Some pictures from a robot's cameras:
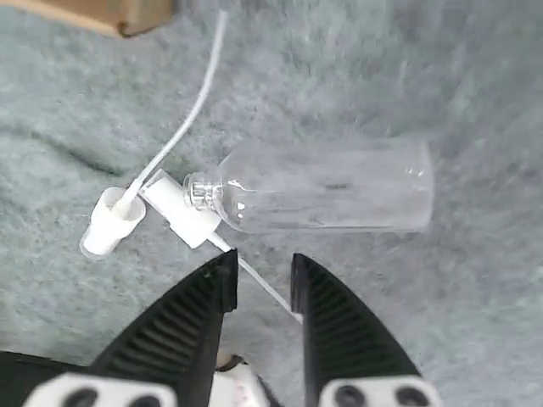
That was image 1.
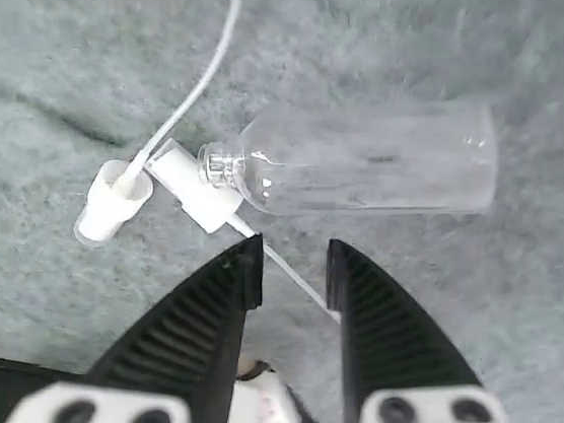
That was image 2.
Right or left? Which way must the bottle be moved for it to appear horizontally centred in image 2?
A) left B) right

A

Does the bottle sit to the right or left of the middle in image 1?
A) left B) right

B

